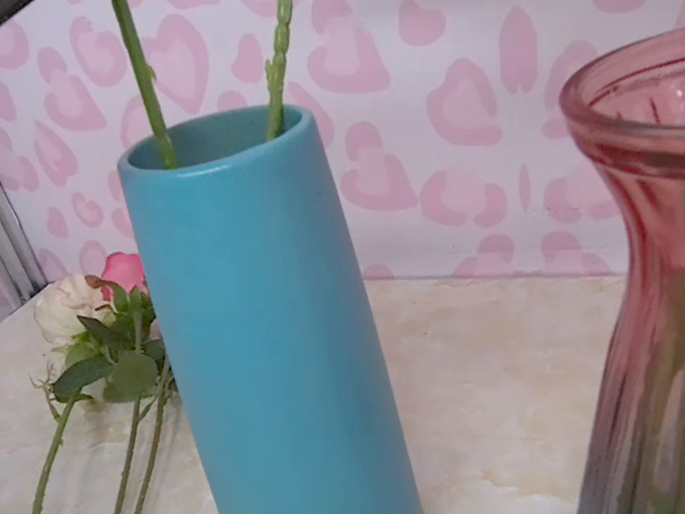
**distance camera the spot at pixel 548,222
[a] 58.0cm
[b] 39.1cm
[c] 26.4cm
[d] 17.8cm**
[a] 58.0cm

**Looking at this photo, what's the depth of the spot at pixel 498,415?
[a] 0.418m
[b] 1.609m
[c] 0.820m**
[a] 0.418m

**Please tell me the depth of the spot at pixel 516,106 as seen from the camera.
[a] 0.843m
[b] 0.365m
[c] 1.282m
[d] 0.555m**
[d] 0.555m

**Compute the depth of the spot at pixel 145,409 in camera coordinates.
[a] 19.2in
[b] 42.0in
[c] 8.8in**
[a] 19.2in

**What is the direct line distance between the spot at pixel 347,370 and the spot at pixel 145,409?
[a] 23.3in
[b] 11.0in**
[b] 11.0in

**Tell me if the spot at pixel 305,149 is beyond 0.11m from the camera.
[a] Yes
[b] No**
[a] Yes

